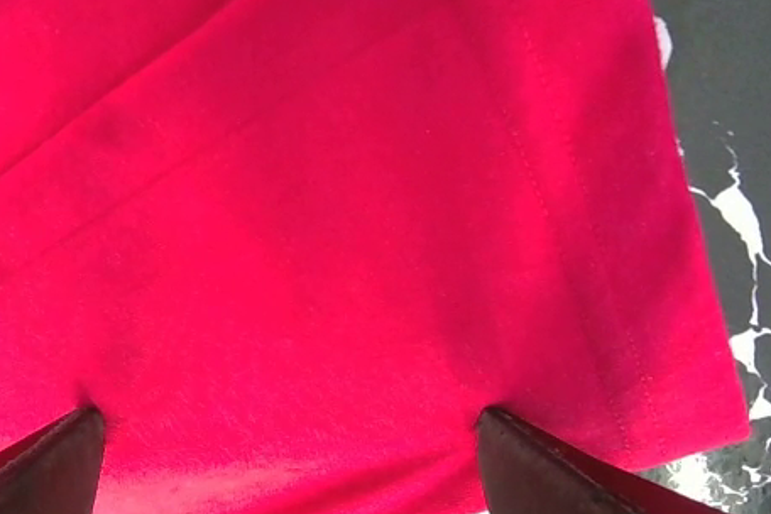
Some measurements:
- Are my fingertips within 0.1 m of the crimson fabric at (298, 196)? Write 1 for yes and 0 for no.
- 1
